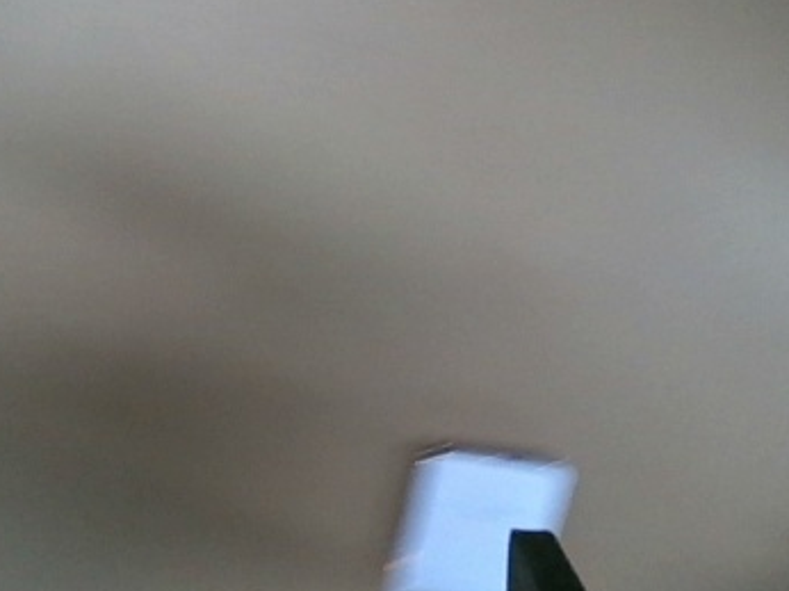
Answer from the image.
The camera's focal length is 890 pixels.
How big is the gap between the gripper tips and the lavender phone near (477, 525) in millimeters? Reply in plain English.
The lavender phone near (477, 525) is 347 mm away.

